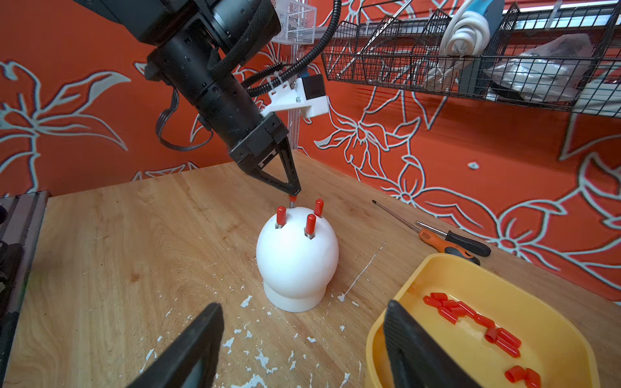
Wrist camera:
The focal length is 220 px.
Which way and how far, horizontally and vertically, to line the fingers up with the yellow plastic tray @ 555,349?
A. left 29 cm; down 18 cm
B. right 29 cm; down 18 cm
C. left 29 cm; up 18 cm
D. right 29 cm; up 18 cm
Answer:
B
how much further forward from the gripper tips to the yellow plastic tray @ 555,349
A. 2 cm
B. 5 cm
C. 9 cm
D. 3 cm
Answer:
C
